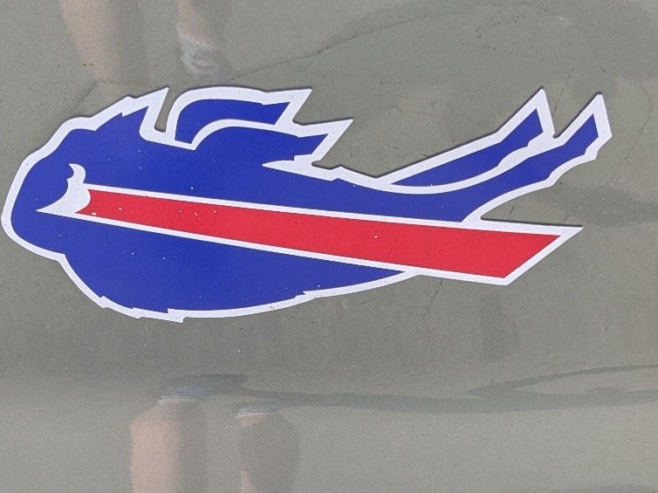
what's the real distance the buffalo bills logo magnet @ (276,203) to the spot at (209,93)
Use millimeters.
About 43mm, straight-line.
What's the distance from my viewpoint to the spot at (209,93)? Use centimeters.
The camera is 77.1cm from the spot at (209,93).
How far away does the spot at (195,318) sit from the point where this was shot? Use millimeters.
The depth is 814mm.
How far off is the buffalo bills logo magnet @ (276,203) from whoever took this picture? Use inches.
30.9in.
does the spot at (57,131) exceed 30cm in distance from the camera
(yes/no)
yes
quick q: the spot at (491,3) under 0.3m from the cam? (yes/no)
no
